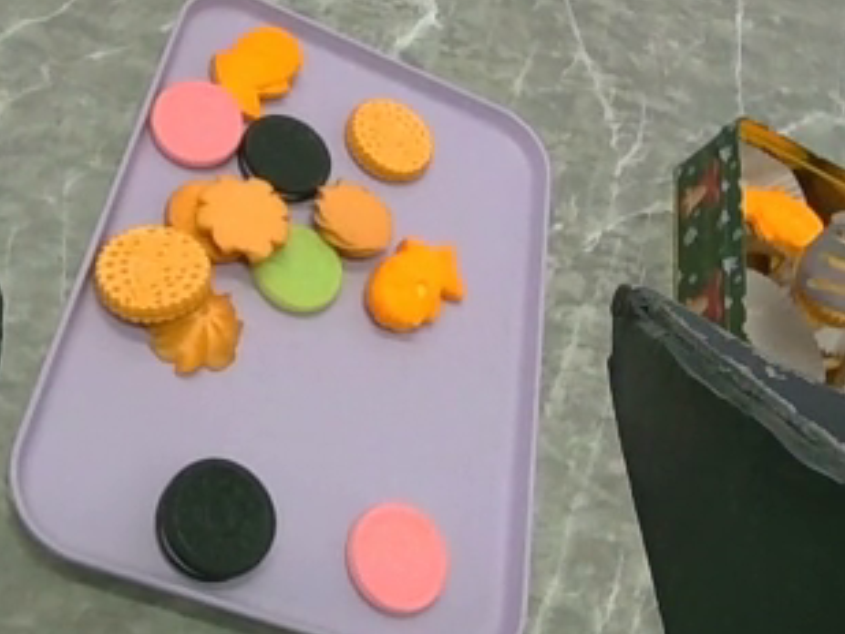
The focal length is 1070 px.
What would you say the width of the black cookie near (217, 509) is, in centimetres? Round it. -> around 5 cm
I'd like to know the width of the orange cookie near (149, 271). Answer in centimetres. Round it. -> around 5 cm
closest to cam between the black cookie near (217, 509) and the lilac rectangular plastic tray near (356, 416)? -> the black cookie
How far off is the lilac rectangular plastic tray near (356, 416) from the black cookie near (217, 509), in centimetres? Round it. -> around 9 cm
